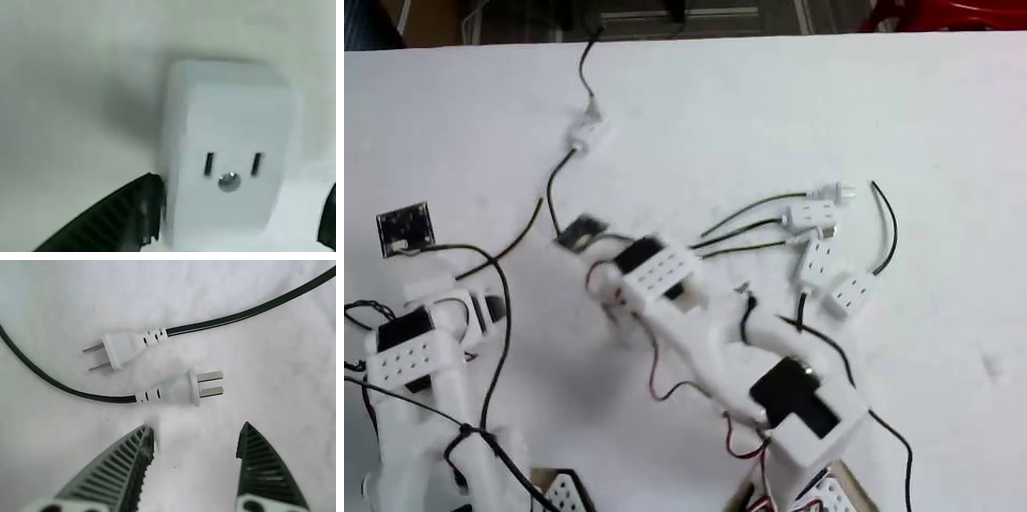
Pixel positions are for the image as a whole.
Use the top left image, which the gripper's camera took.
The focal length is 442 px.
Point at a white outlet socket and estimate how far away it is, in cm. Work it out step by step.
Location: (228, 155)
Opposite edges: (221, 247), (232, 61)
Size in pixels = sqrt((232 - 221)**2 + (247 - 61)**2) = 186 px
Real size ~ 5.2 cm
Depth = focal length * real size / size in pixels = 442 * 5.2 / 186 = 12.4 cm
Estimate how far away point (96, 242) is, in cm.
10.0
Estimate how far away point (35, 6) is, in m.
0.12
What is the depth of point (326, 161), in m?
0.14
